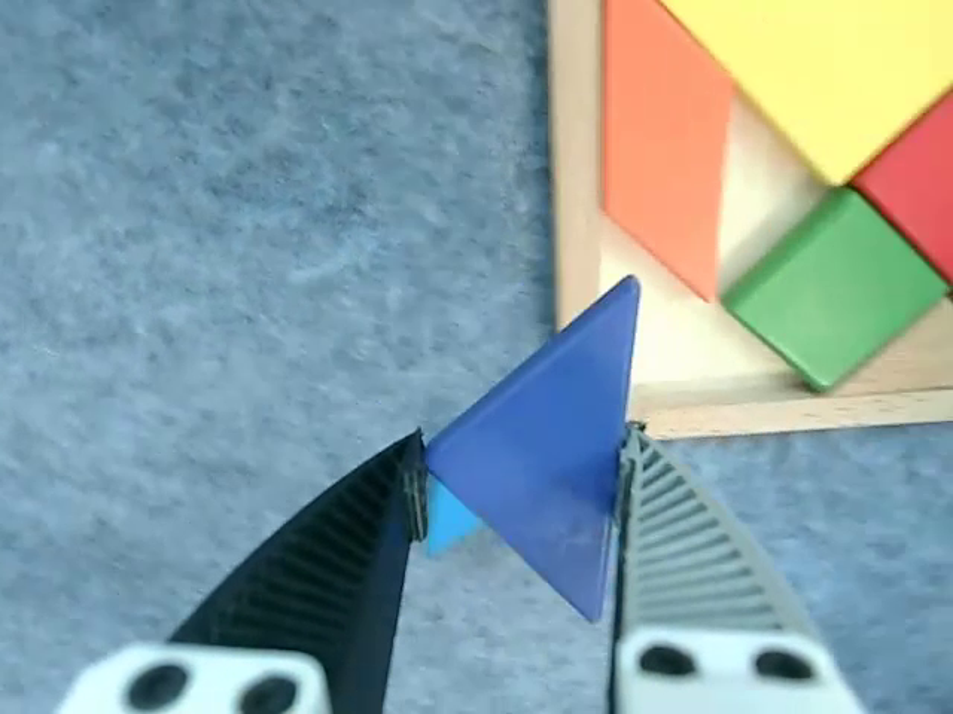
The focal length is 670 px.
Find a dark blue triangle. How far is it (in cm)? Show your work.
Position in the image: (527, 457)
Edges: (448, 428), (618, 449)
Span in pixels = sqrt((618 - 448)^2 + (449 - 428)^2) = 171 px
Real span ≈ 3.0 cm
Distance from the camera = focal length * real span / span in pixels = 670 * 3.0 / 171 = 11.8 cm
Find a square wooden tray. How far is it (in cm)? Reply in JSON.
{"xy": [706, 380], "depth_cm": 17.0}
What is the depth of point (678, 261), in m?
0.150
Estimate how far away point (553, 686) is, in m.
0.218
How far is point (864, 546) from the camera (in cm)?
19.5
